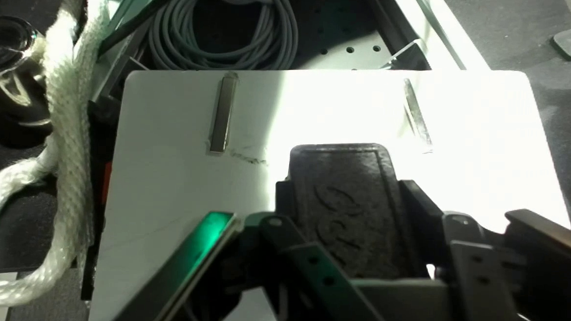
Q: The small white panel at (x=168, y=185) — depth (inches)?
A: roughly 9.4 in
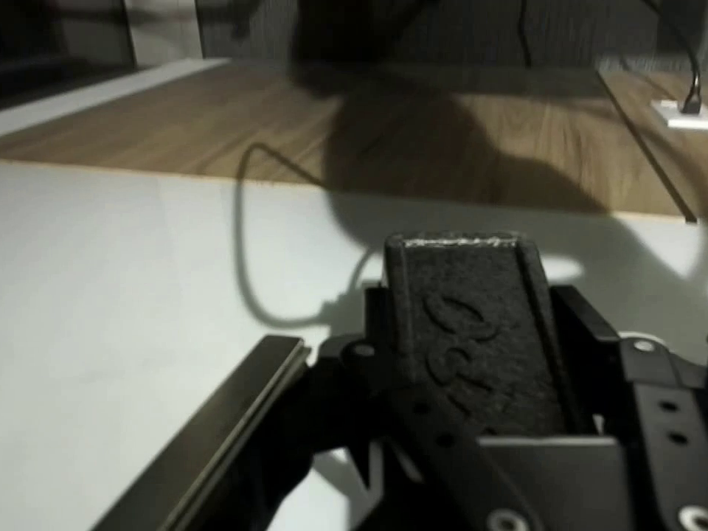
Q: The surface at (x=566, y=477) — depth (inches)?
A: roughly 3.4 in
